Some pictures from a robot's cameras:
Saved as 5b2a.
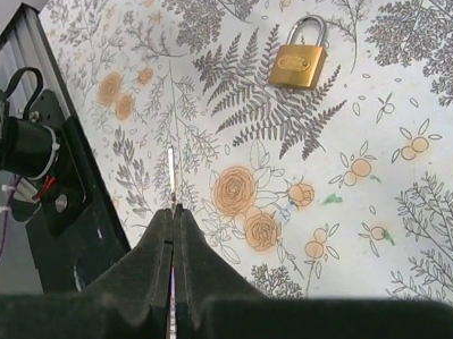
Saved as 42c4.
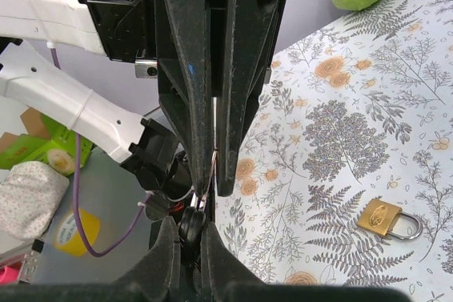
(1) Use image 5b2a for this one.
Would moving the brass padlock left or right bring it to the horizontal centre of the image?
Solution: Left.
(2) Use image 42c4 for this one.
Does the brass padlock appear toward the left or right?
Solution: Right.
